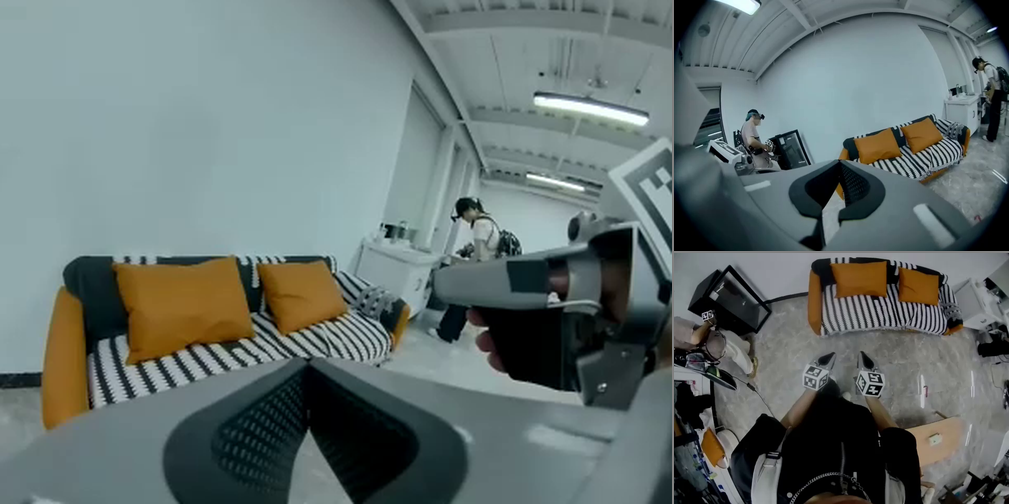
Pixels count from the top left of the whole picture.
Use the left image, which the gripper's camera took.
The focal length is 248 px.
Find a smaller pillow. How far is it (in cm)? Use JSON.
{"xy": [304, 293], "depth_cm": 127.8}
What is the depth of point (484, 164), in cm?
429.8
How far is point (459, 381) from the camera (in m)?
1.753
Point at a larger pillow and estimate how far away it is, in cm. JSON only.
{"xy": [186, 302], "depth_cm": 84.7}
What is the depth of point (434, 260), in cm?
224.6
